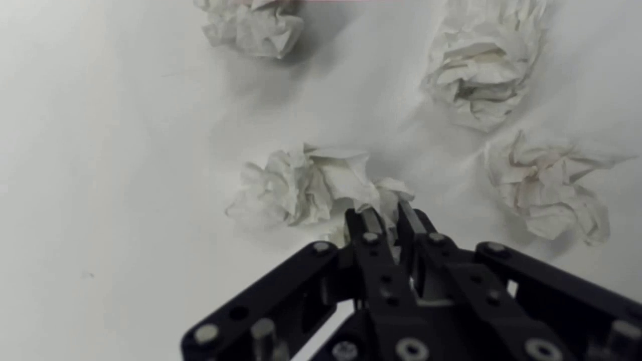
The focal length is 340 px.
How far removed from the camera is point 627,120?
174 millimetres

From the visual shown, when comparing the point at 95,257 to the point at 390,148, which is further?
the point at 95,257

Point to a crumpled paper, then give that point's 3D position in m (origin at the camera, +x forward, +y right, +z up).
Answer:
(311,188), at (0.175, -0.002, -0.004)

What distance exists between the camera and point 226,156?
0.586 ft

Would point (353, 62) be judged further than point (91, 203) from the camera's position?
No

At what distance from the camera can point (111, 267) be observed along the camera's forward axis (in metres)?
0.203

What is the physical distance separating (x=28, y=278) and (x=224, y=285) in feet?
0.383

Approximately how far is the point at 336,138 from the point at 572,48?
0.117m

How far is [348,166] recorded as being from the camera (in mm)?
167

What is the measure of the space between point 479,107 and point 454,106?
0.44 inches

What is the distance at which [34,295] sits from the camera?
210 millimetres

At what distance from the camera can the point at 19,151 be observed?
0.177m

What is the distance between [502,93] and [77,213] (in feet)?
0.725

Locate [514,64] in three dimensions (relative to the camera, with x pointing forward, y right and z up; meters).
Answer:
(0.122, 0.071, 0.041)

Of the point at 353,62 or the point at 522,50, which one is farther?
the point at 353,62

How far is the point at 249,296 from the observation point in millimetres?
97

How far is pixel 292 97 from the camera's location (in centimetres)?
16.8

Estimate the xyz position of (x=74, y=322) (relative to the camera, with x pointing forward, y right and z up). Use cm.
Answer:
(21.8, -15.3, -9.1)
